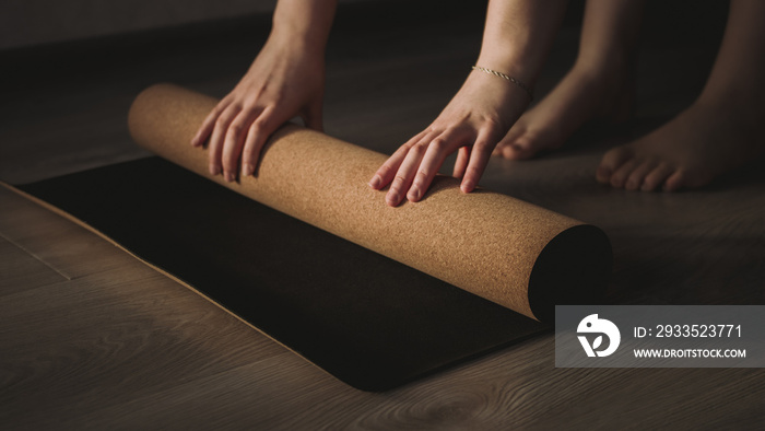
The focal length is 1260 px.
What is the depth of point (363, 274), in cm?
129.2
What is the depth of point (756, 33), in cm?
161.1
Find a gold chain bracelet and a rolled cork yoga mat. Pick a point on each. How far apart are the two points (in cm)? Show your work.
Gold chain bracelet: pixel (506, 78), depth ≈ 140.2 cm
Rolled cork yoga mat: pixel (404, 232), depth ≈ 125.9 cm
Gap across the image ≈ 20.5 cm
Depth gap = 140.2 - 125.9 = 14.3 cm
Straight-line distance = √(gap across the image² + depth gap²) = √(20.5² + 14.3²) = 25.0 cm
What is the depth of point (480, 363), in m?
1.150
